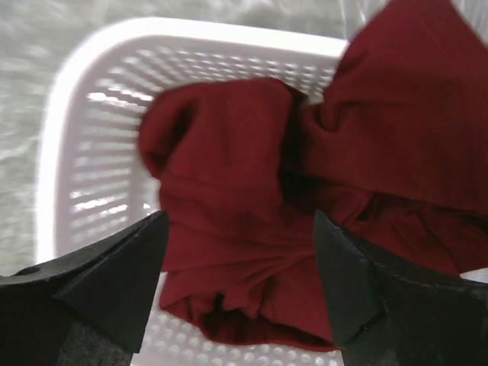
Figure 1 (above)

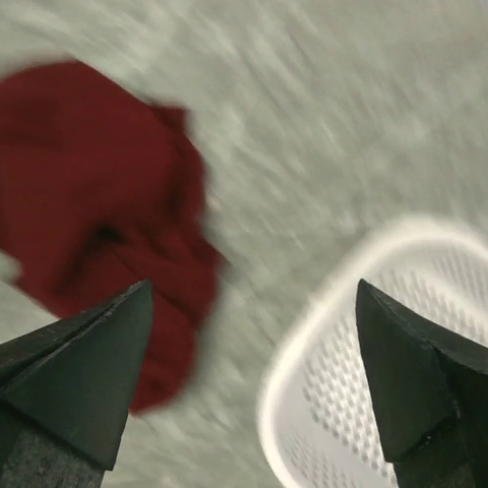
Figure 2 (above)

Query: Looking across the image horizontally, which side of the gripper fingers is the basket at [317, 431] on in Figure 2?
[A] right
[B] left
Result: A
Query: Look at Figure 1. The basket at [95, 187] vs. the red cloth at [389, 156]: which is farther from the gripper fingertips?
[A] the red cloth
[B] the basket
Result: B
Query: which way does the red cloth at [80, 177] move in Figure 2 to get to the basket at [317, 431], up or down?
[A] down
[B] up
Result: A
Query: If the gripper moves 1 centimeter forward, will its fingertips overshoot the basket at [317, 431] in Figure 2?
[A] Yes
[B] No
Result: B
